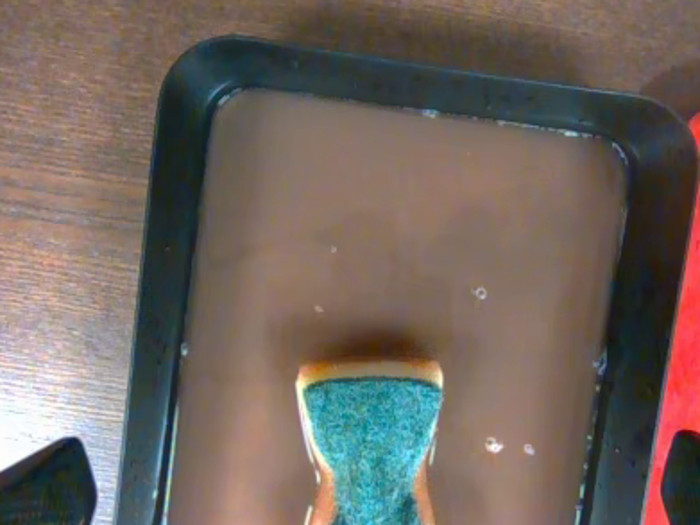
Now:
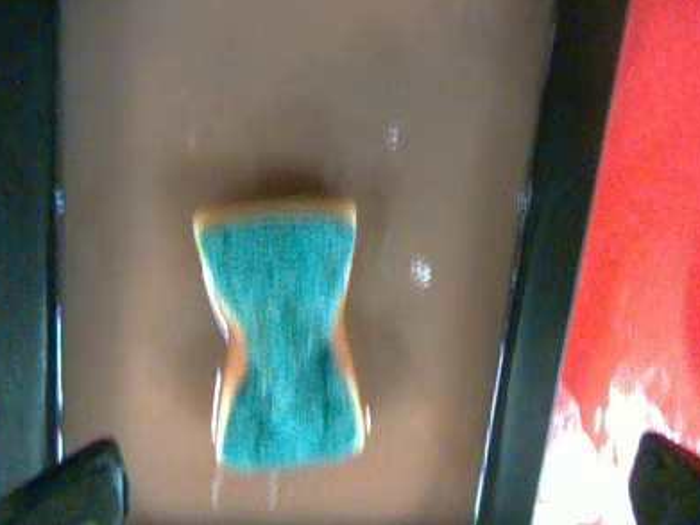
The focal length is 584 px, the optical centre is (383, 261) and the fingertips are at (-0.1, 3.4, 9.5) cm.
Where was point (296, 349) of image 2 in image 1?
[382, 500]
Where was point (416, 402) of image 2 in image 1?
out of view
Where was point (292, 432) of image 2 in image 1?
out of view
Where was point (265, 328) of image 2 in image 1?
[356, 478]
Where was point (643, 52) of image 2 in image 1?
out of view
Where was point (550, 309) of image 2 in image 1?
[627, 473]
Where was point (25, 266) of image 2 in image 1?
[155, 400]
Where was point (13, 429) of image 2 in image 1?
out of view
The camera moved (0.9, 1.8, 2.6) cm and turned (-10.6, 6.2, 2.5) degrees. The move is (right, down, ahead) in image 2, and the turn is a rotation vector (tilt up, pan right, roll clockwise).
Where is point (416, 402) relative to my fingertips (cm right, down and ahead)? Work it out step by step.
Same point in image 1: out of view, so can't triangulate
Depth ~ 24.1 cm
Right of the camera = (x - centre x) * depth / focal length = (416 - 383) * 24.1 / 584 = 1.4 cm
Down from the camera = (y - centre y) * depth / focal length = (402 - 261) * 24.1 / 584 = 5.8 cm
From the fingertips = (right, down, depth) - fingertips = (1.4, 5.8, 24.1) - (-0.1, 3.4, 9.5) = (1.5, 2.4, 14.6) cm
Between the fingers? no
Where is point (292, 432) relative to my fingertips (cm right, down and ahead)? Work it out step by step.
Same point in image 1: out of view, so can't triangulate
Depth ~ 20.1 cm
Right of the camera = (x - centre x) * depth / focal length = (292 - 383) * 20.1 / 584 = -3.1 cm
Down from the camera = (y - centre y) * depth / focal length = (432 - 261) * 20.1 / 584 = 5.9 cm
From the fingertips = (right, down, depth) - fingertips = (-3.1, 5.9, 20.1) - (-0.1, 3.4, 9.5) = (-3.0, 2.5, 10.6) cm
Between the fingers? no
